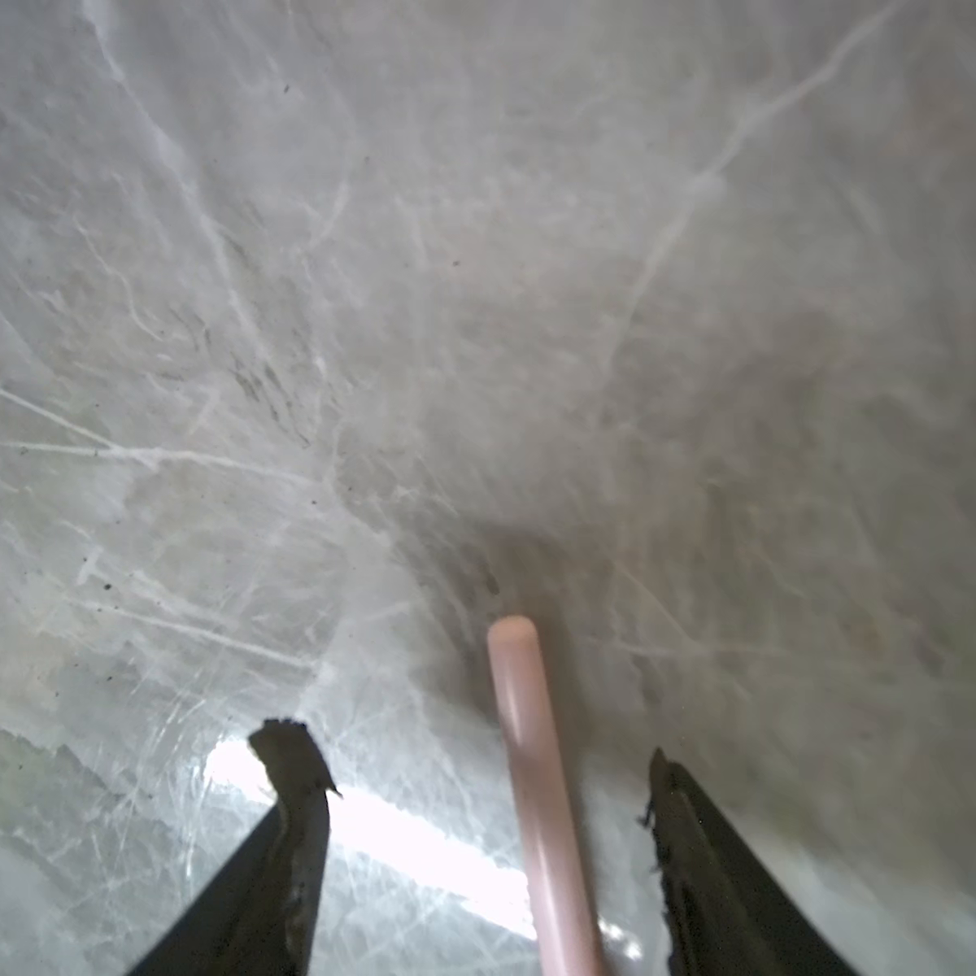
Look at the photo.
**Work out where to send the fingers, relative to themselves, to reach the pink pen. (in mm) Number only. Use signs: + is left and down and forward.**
(-16, +30, +0)

